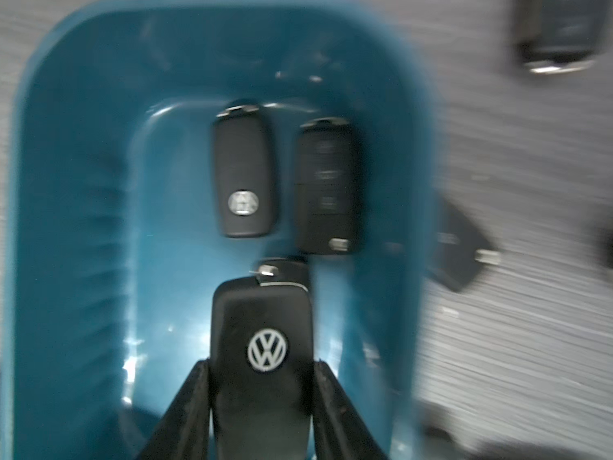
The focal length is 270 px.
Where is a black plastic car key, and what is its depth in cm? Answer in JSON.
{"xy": [261, 359], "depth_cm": 8.3}
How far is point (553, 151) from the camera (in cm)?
14.1
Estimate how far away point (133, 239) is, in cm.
16.8
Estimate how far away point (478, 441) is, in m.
0.152
